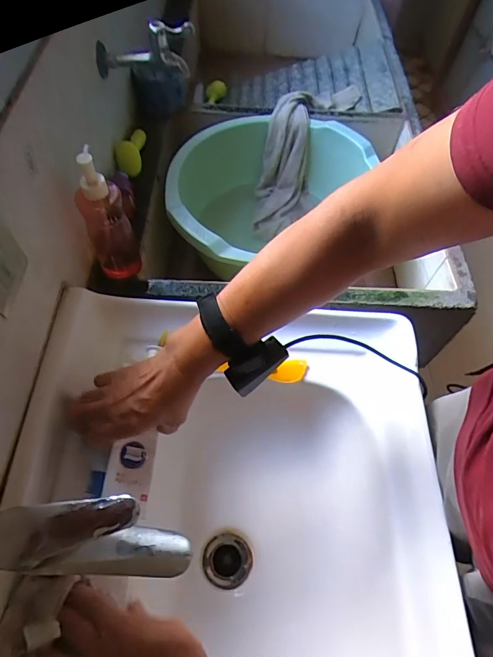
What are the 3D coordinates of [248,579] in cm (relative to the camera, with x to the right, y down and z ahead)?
(0.2, 32.0, 52.5)

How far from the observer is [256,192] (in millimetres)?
916

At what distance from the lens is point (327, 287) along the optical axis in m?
0.37

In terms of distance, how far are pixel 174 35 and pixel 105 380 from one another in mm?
493

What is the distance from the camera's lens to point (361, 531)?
0.50 meters

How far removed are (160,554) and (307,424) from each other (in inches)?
11.02

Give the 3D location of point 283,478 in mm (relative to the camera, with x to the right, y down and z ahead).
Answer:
(51, 205, 562)

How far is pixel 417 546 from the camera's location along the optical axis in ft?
1.52

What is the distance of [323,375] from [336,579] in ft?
0.80

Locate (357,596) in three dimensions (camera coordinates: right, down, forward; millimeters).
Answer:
(128, 308, 473)

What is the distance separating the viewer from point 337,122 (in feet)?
2.78

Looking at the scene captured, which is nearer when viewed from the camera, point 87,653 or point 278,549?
point 87,653

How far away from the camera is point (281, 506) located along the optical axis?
21.77 inches

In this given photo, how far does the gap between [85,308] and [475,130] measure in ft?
1.48

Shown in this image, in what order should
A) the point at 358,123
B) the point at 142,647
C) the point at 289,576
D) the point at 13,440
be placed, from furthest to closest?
the point at 358,123, the point at 289,576, the point at 13,440, the point at 142,647

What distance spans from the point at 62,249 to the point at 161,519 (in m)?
0.37

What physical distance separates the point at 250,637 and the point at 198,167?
2.572ft

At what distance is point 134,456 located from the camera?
0.47m

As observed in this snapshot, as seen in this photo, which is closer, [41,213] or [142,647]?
[142,647]

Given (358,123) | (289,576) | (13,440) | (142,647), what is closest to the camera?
(142,647)

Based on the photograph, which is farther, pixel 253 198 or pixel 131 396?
pixel 253 198

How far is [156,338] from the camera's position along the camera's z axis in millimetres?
549

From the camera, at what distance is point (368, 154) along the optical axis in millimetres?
796
